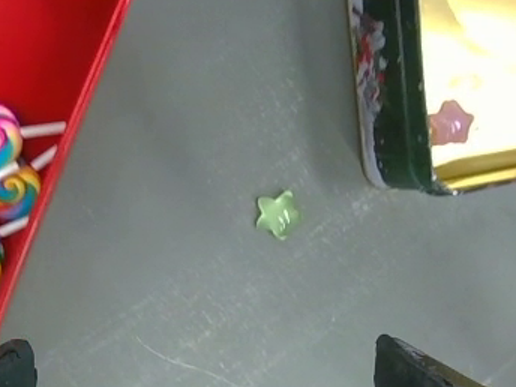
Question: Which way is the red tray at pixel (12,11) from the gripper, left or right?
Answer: Left

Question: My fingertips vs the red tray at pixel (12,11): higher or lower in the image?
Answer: Lower

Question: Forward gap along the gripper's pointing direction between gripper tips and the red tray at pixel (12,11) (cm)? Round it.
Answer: 14 cm

